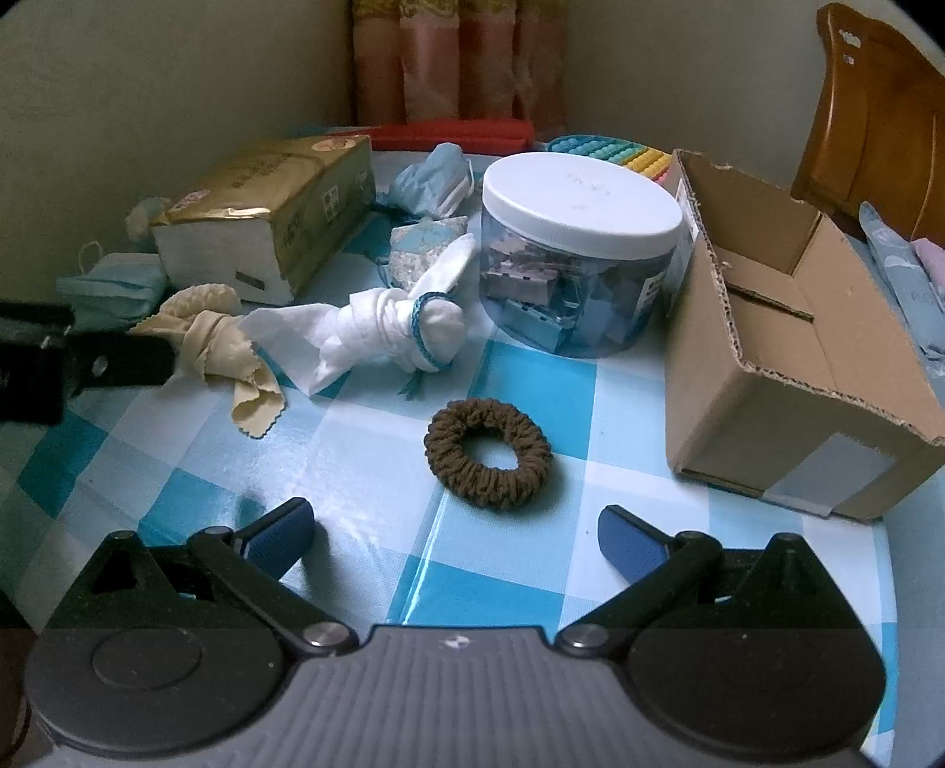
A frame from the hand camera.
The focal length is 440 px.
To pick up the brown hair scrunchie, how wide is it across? 4.7 centimeters.
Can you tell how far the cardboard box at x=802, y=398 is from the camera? 11.1 centimeters.
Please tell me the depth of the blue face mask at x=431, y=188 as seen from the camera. 27.9 centimeters.
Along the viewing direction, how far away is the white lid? 16.8 centimeters.
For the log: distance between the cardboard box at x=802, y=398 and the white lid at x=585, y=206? 11.5 centimeters.
